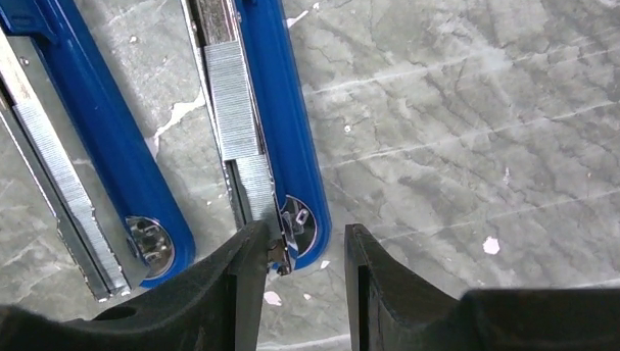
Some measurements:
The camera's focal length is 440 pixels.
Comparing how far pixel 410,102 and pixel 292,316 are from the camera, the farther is pixel 292,316.
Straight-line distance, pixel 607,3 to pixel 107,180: 190 mm.
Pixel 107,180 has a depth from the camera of 171 mm.
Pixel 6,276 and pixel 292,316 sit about 131 mm from each other.
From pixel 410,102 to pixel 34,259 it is 176 mm.
